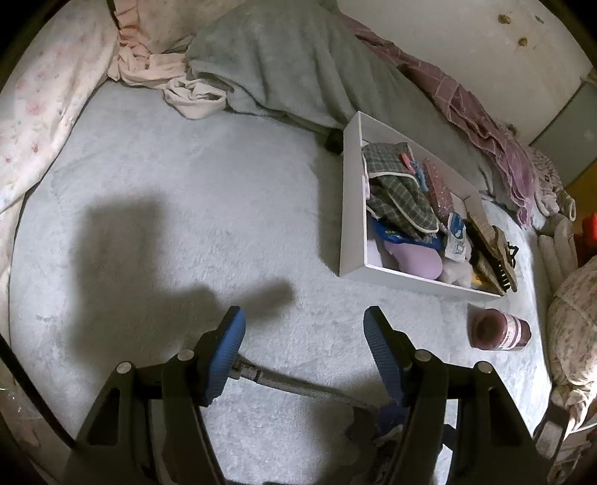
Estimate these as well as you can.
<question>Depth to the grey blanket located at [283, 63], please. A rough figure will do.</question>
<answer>20 cm</answer>
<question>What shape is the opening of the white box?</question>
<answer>Rectangular</answer>
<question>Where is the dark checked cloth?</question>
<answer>In the white box</answer>
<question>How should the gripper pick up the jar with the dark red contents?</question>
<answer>Grip gently around its sides</answer>
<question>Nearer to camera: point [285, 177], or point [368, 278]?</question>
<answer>point [368, 278]</answer>
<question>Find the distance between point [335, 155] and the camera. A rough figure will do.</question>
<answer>27 cm</answer>
